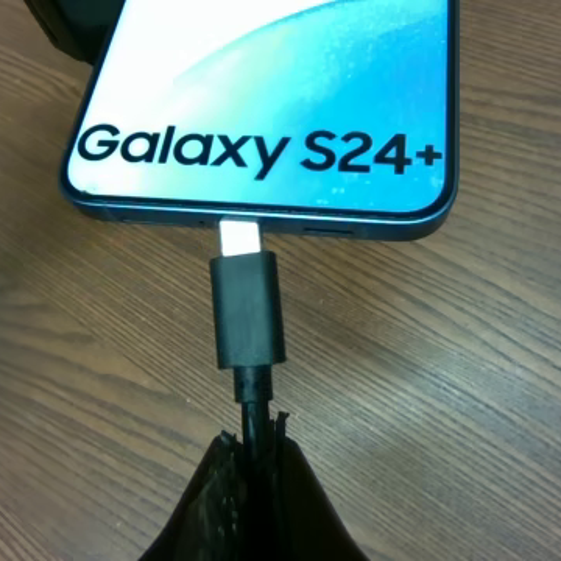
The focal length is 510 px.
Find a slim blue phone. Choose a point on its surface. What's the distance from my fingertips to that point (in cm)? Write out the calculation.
Where the fingertips would meet: pixel (267, 464), depth ≈ 9.5 cm
Slim blue phone: pixel (270, 109), depth ≈ 9.7 cm
Forward = object depth − fingertip depth = 9.7 − 9.5 = 0.2 cm
Right of the fingertips ≈ 0.1 cm
Down from the fingertips ≈ -6.7 cm
Straight-line distance = √(forward² + right² + down²) = √(0.2² + 0.1² + (-6.7)²) = 6.7 cm
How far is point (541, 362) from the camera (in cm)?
27.3
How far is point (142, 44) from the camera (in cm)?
10.5
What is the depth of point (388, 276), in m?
0.31
